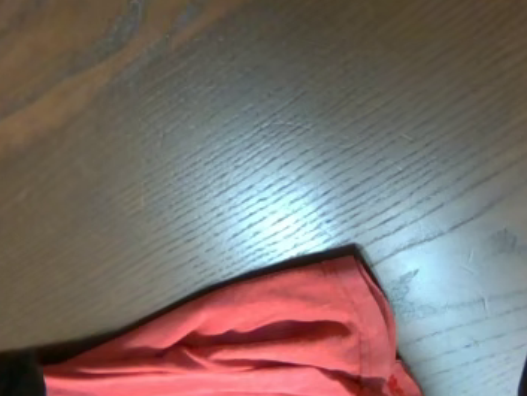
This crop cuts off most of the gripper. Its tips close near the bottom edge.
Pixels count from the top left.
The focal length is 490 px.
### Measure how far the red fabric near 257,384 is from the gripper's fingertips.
24.8 cm.

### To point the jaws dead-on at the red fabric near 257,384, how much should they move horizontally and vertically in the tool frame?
1.5 cm left / 17.3 cm down.

